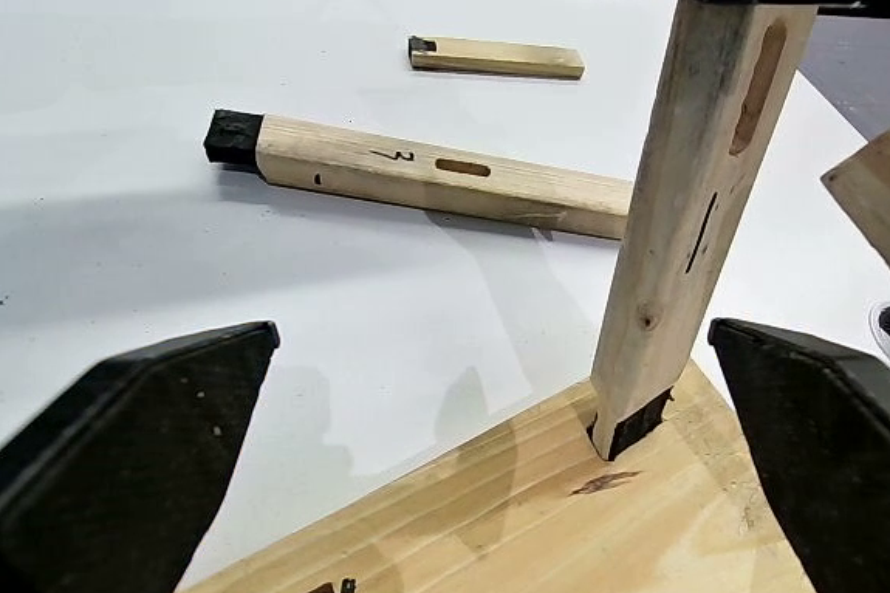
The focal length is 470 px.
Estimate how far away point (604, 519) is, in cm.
17.6
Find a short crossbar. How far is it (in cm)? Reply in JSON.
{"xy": [497, 56], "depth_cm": 35.0}
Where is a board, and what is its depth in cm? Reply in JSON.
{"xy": [590, 548], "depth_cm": 17.0}
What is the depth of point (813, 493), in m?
0.070
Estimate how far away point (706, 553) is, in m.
0.174
